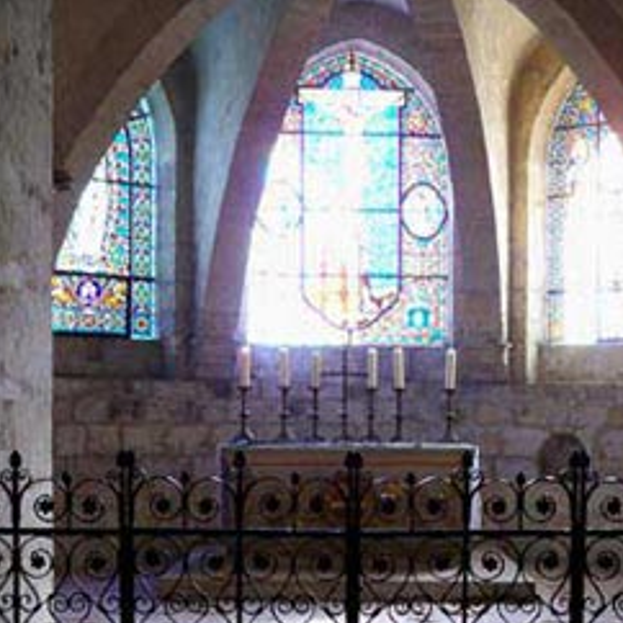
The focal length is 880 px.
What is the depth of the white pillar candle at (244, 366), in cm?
584.4
